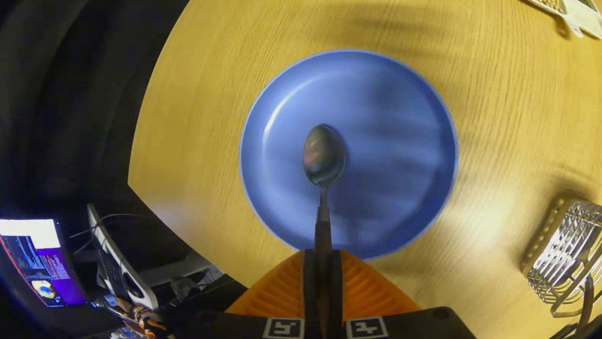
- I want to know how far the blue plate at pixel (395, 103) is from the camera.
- 19.5 centimeters
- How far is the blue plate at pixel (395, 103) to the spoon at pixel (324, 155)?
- 8.2 centimeters
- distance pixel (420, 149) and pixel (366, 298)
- 14.9 centimeters
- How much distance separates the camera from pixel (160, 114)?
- 39.3 centimeters
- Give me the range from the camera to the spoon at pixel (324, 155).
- 20.8 centimeters
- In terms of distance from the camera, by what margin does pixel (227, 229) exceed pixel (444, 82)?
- 13.5 centimeters
